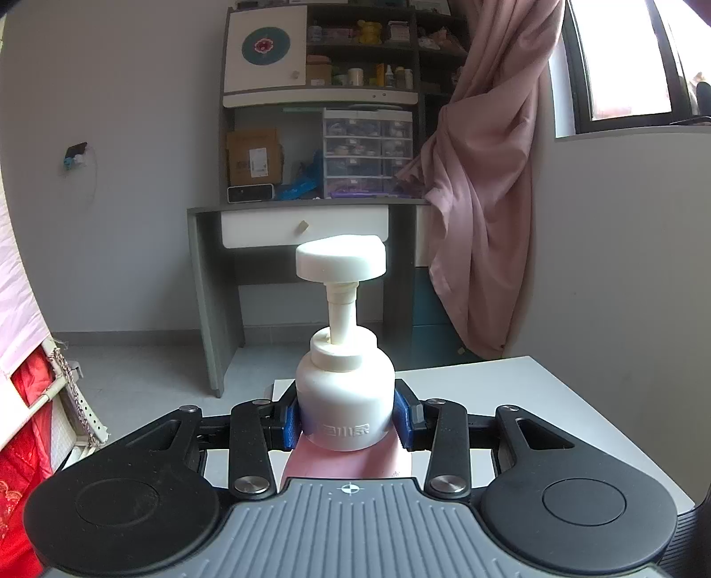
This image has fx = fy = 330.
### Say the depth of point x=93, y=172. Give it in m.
1.399 meters

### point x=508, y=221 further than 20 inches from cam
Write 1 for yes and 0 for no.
1

